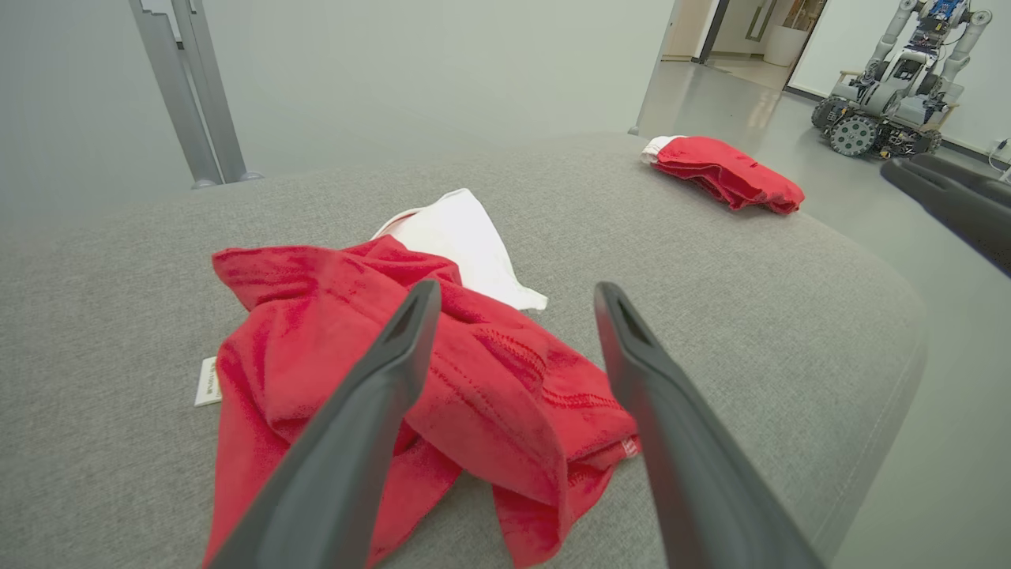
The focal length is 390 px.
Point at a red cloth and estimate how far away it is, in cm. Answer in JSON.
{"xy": [700, 159], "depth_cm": 44.3}
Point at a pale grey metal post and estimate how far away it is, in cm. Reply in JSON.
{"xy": [152, 22], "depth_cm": 45.8}
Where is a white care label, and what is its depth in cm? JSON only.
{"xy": [208, 390], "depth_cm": 18.5}
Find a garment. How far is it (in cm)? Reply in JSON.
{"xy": [447, 230], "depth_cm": 24.6}
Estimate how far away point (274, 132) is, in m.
0.613
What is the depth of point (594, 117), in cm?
101.6
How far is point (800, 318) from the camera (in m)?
0.314
